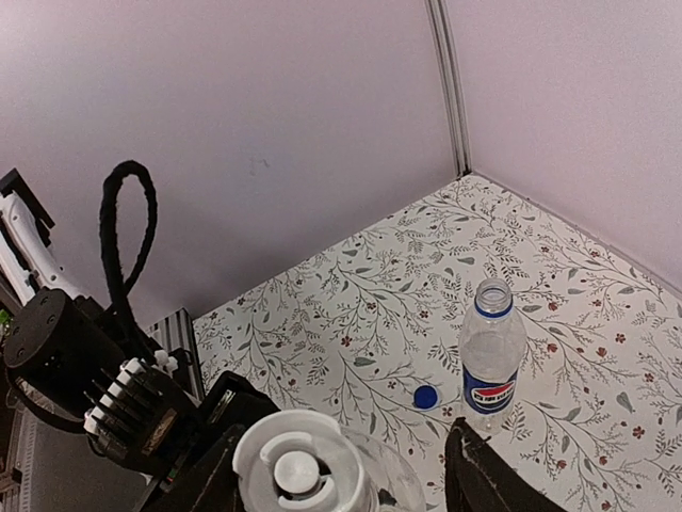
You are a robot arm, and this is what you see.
measured fingertip distance to the pale cap near x=301, y=469 - 2.5 cm
remaining stroke from the jaw tips to the blue cap near x=426, y=397 - 25.2 cm
the Pepsi bottle near x=490, y=357 forward separation from fingertips along the gripper's pointing direction - 15.0 cm
required lateral move for the Pepsi bottle near x=490, y=357 - Right
required lateral move for the blue cap near x=426, y=397 - Right
